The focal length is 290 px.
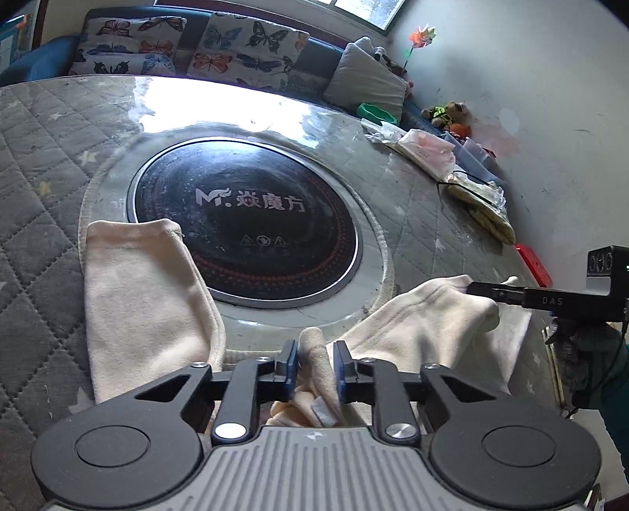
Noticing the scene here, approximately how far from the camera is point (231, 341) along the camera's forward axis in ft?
0.572

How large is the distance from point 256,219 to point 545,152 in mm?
1835

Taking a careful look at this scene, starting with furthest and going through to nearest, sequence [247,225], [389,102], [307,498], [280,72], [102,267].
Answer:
1. [389,102]
2. [280,72]
3. [247,225]
4. [102,267]
5. [307,498]

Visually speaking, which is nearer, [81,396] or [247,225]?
[81,396]

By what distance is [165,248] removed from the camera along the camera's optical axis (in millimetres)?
181

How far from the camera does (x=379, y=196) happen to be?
14.88 inches

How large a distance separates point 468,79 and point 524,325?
2.079 m

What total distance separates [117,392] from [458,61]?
2525 mm

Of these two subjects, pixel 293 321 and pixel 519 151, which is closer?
pixel 293 321

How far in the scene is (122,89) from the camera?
0.984ft

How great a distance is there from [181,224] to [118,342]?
11.2 cm

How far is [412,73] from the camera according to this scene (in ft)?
6.400

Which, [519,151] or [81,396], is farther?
[519,151]

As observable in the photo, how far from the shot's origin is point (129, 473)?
0.135 ft

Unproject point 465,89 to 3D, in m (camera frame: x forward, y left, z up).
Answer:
(1.590, -1.085, 1.352)

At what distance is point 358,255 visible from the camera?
284 mm

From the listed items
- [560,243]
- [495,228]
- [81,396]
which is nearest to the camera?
[81,396]

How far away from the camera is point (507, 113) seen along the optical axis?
136.5 centimetres

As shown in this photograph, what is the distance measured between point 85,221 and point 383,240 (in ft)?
0.956

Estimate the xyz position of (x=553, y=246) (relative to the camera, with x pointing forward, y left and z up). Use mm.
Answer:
(1256, -1362, 169)

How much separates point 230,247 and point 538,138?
1.907 m

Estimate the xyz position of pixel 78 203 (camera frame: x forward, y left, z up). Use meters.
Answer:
(0.174, 0.193, 0.060)

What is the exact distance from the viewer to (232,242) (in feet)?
0.739
